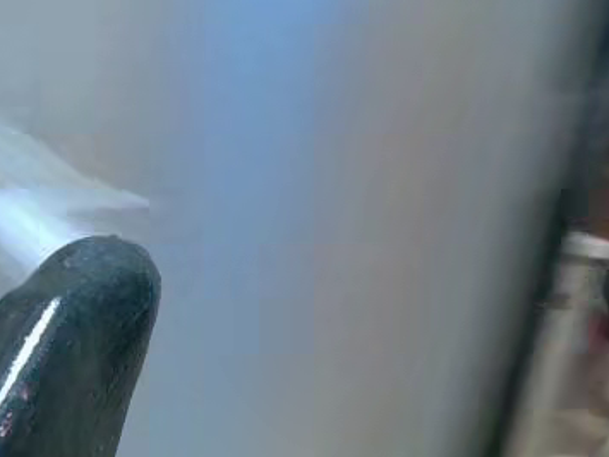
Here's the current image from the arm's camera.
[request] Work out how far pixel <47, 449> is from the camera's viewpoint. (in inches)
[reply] 2.7 in
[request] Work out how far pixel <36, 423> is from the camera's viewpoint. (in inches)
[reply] 2.6 in
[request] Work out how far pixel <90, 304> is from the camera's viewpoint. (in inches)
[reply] 3.1 in
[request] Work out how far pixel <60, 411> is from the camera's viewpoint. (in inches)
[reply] 2.7 in
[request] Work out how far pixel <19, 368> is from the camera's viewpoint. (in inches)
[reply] 2.6 in
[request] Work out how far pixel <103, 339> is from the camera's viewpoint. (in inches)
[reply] 3.2 in
